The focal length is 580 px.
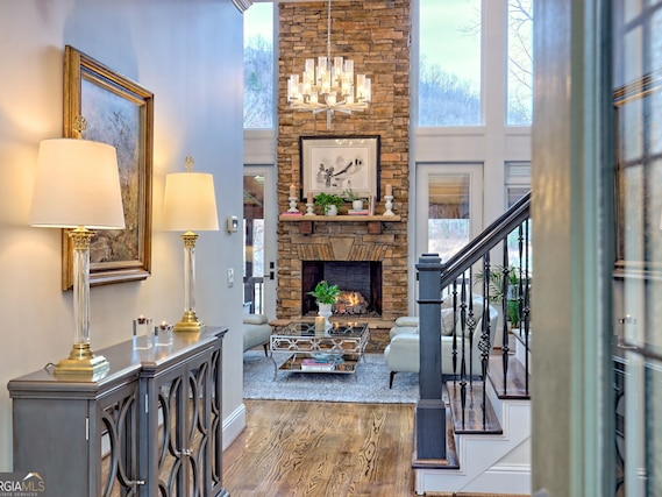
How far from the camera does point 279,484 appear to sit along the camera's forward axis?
10.4ft

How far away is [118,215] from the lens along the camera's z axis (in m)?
1.91

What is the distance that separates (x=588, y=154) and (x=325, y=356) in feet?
16.8

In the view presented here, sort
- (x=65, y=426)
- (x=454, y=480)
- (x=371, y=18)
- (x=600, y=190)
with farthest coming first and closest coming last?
(x=371, y=18), (x=454, y=480), (x=65, y=426), (x=600, y=190)

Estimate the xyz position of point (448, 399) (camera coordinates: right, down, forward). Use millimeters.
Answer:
(765, 984, 3763)

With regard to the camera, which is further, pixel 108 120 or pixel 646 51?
pixel 108 120

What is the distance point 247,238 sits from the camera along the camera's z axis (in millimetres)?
7633

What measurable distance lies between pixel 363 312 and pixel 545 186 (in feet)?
22.7

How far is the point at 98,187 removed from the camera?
71.9 inches

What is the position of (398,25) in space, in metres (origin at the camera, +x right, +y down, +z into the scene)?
(0.83, -2.74, 7.10)

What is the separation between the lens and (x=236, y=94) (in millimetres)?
4048

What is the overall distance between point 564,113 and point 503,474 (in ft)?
9.21

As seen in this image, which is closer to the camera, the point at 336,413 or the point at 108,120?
the point at 108,120

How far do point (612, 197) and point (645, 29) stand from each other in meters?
0.18

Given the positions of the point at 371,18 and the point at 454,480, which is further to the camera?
the point at 371,18

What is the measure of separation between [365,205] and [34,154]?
5532 millimetres

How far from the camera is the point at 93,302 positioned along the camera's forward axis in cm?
227

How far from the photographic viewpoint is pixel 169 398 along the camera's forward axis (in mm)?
2208

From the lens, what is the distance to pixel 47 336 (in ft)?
6.56

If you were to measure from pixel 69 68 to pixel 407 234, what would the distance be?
18.2 feet

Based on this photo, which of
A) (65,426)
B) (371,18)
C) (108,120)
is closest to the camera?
(65,426)

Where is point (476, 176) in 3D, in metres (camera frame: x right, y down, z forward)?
(1.82, -0.90, 7.23)

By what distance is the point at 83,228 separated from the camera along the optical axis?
1892 mm
